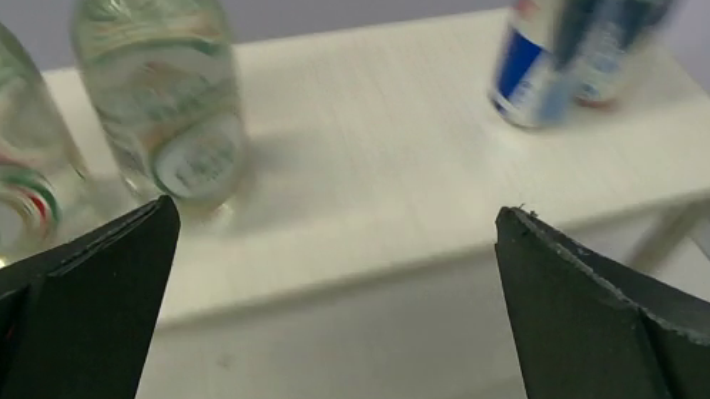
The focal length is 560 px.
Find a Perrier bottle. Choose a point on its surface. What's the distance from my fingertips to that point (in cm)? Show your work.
Where the fingertips would meet: at (334, 216), depth ≈ 14.9 cm
Perrier bottle: at (151, 32), depth ≈ 21.5 cm
Ahead = object depth - fingertip depth = 21.5 - 14.9 = 6.6 cm
Right of the fingertips ≈ -7.4 cm
Down from the fingertips ≈ -6.4 cm
Total distance = sqrt(ahead^2 + right^2 + down^2) = sqrt(6.6^2 + (-7.4)^2 + (-6.4)^2) = 11.8 cm
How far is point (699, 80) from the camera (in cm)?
77.4
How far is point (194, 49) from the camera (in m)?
0.227
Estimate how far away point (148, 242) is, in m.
0.131
